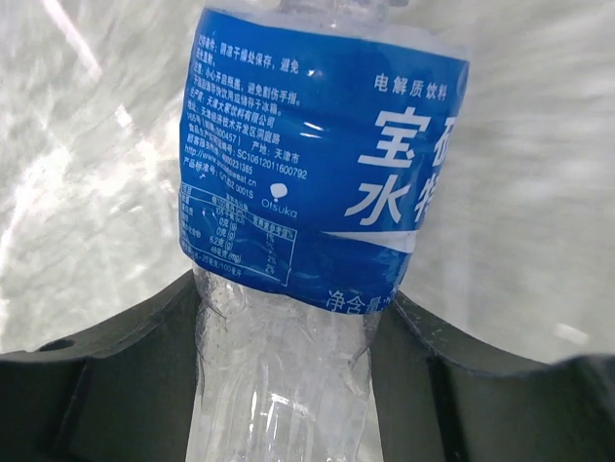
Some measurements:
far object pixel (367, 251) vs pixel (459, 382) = Pixel (367, 251)
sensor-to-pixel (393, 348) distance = 0.104 m
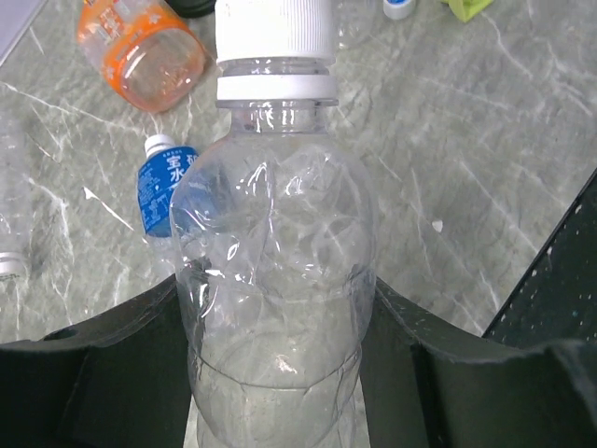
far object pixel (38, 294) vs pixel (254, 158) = Pixel (38, 294)
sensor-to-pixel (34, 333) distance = 0.406 m
